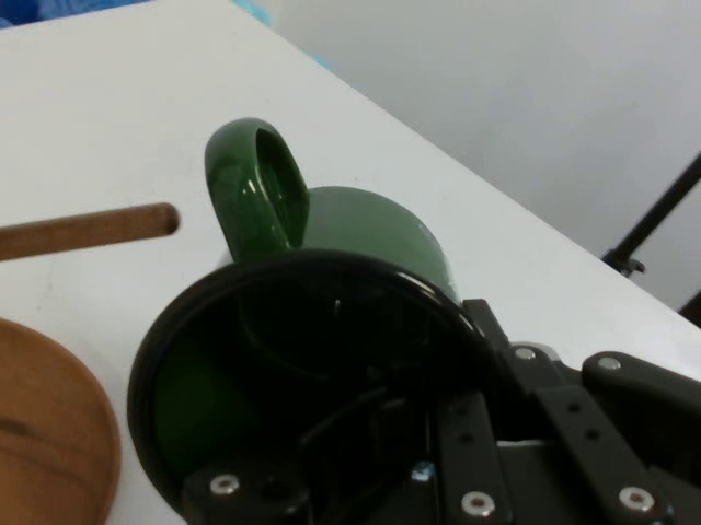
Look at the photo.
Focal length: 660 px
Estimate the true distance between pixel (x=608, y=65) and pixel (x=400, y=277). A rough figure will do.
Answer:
Approx. 84 cm.
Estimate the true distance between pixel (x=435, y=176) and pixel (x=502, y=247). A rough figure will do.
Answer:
Approx. 9 cm.
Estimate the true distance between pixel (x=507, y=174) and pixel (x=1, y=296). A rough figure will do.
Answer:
Approx. 80 cm.
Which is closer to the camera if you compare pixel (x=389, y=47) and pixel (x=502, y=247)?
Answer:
Pixel (x=502, y=247).
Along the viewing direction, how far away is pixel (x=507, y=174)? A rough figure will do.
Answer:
Approx. 100 cm.
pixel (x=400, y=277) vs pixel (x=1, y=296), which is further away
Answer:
Pixel (x=1, y=296).
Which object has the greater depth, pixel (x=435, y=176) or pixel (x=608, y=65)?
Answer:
Pixel (x=608, y=65).
